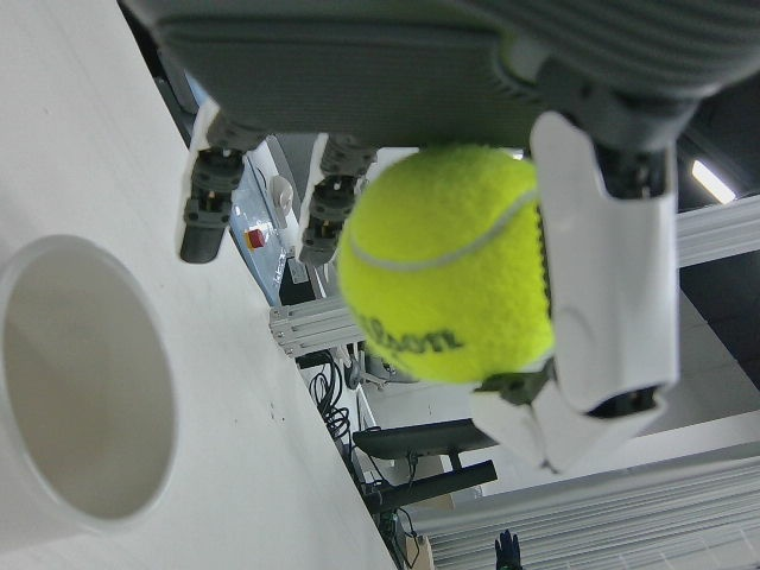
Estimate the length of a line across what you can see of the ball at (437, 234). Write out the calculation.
Physical span ~ 5.1 cm
Edge pixels: (428, 148), (453, 382)
Span in pixels = sqrt((453 - 428)**2 + (382 - 148)**2) = 235 px
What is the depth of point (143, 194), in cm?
44.5
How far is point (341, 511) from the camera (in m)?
0.85
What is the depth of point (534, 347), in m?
0.11
